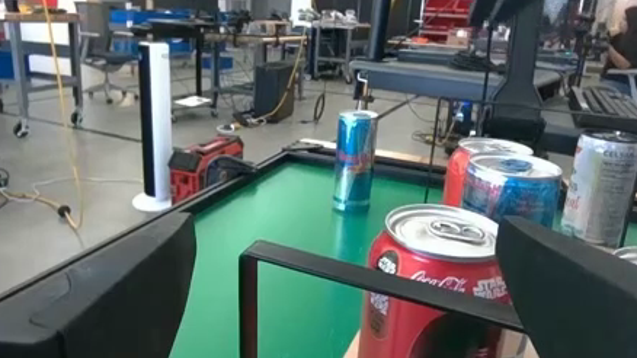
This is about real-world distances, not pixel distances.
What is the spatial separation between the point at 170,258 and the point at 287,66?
4.099m

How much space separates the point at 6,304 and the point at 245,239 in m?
0.505

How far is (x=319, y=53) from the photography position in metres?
4.545

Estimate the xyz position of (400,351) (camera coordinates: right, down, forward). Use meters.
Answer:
(0.034, 0.071, 0.200)

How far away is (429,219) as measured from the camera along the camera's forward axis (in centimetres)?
21.7

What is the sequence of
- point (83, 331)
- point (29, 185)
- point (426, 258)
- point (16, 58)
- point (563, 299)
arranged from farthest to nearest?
1. point (16, 58)
2. point (29, 185)
3. point (426, 258)
4. point (563, 299)
5. point (83, 331)

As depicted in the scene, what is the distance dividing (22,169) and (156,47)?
1288 mm

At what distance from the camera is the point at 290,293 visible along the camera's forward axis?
1.511ft

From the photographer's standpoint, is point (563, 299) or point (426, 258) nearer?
point (563, 299)

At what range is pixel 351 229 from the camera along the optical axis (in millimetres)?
603

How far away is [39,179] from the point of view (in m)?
2.604

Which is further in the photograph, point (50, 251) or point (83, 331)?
point (50, 251)

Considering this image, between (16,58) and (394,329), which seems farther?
(16,58)

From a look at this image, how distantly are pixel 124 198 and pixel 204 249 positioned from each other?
209.5 cm

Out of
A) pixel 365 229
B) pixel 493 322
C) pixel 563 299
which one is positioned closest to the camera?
pixel 563 299

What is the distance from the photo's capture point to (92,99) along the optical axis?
454.2 cm

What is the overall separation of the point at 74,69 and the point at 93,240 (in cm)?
237.4

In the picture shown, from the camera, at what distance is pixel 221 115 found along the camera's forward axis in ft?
13.265

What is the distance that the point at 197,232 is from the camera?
22.86 inches

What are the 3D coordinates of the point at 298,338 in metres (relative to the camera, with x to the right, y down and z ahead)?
(-0.017, 0.132, 0.399)

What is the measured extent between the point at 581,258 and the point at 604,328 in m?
0.012

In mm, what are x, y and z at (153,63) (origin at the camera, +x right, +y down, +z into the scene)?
(-777, -544, 2161)

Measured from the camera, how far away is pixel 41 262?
5.989ft
